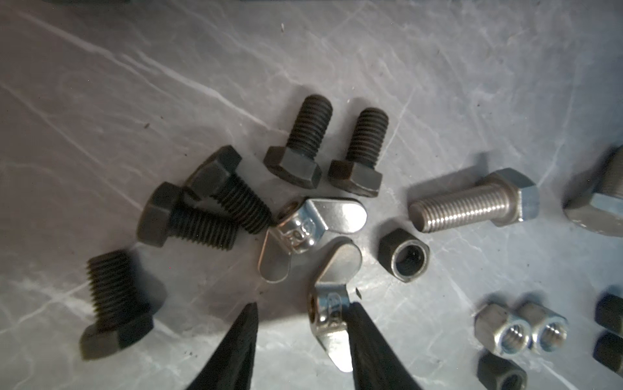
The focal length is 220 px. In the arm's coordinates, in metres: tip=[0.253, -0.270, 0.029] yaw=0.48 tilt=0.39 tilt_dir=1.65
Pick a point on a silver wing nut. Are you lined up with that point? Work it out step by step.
Silver wing nut: pixel (328, 317)
Where the gripper would land: (296, 294)
Offset right in the picture ≈ 0.013 m
Offset up in the picture ≈ -0.003 m
Picture right, in the arm's axes = (cos(yaw), sin(yaw)) = (cos(0.48), sin(0.48)) = (0.887, 0.462)
Picture up, in the arm's axes = (-sin(yaw), cos(yaw)) = (-0.462, 0.887)
Move = offset right * picture right + offset up * picture up = 0.013 * (0.887, 0.462) + (-0.003) * (-0.462, 0.887) = (0.013, 0.003) m
Goal = tip + move = (0.253, -0.270) + (0.013, 0.003) = (0.266, -0.267) m
Length of the move = sqrt(0.013^2 + 0.003^2) = 0.013 m
Lined up (within 0.02 m)? 0.013 < 0.02, so yes
